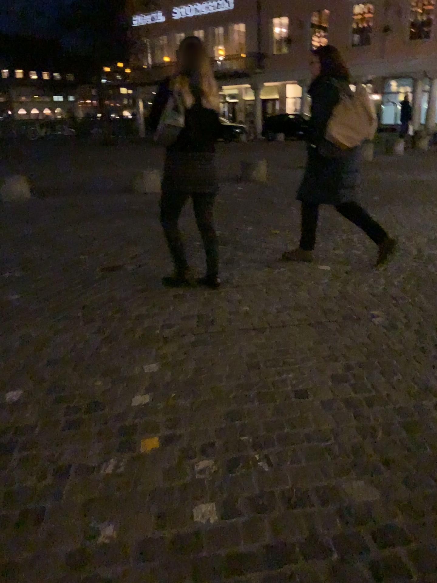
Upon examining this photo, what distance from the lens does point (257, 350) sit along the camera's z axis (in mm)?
2631

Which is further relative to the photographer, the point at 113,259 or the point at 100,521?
the point at 113,259

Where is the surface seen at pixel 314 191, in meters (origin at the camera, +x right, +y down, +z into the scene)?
(0.76, -0.73, 3.78)

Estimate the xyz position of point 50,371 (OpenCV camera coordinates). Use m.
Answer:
(-0.89, 0.46, 2.58)

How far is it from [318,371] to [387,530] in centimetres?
97

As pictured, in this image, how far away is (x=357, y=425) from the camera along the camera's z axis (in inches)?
76.7

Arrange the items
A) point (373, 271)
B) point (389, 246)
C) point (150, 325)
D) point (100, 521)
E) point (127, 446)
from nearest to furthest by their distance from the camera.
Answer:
point (100, 521)
point (127, 446)
point (150, 325)
point (373, 271)
point (389, 246)

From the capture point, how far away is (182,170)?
10.7 feet

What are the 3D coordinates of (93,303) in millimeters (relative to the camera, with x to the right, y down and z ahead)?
(-901, 129, 3504)

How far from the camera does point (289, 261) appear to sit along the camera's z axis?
4109mm

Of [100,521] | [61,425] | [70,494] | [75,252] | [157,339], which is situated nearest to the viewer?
[100,521]

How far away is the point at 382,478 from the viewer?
1672mm

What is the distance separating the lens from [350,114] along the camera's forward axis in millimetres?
3408

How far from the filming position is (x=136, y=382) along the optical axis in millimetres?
2396

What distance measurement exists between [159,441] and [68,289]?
2.21 metres

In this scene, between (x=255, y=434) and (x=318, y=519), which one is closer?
(x=318, y=519)

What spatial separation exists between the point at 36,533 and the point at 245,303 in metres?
2.02

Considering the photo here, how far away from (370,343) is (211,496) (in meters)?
1.36

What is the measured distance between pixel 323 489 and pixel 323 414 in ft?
1.42

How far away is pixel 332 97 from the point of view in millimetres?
3475

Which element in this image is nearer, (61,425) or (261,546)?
(261,546)

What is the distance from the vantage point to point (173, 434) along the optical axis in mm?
1982

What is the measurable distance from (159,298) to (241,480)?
1.94 metres
